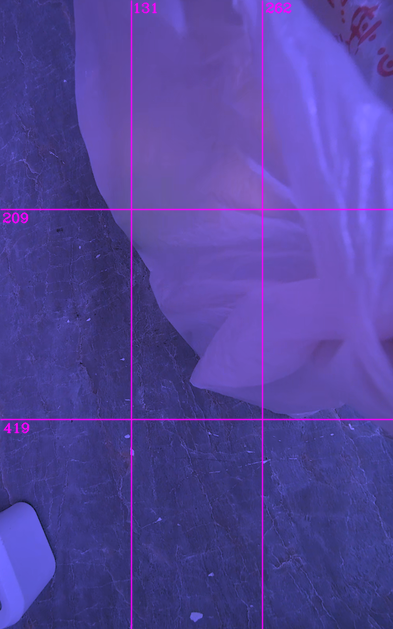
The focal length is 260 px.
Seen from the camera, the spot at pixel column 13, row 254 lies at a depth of 32cm.
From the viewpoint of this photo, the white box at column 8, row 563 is 22cm away.
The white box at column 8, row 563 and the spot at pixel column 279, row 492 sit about 22cm from each other.
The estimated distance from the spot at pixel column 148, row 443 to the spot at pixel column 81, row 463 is 7cm.
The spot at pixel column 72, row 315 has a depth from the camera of 29cm.
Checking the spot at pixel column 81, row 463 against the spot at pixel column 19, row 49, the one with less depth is the spot at pixel column 81, row 463.
